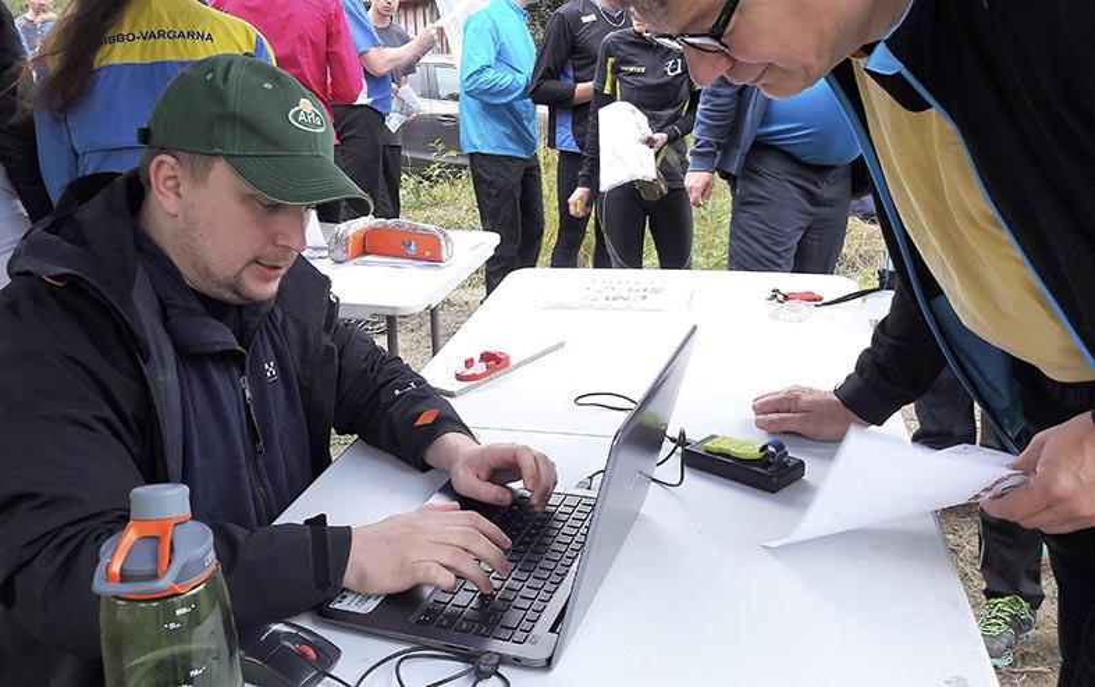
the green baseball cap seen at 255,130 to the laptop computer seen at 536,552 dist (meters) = 0.51
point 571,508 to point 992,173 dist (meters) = 0.55
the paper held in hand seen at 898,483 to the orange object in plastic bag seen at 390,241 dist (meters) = 1.48
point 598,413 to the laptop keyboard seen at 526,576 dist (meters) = 0.44
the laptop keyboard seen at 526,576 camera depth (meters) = 1.39
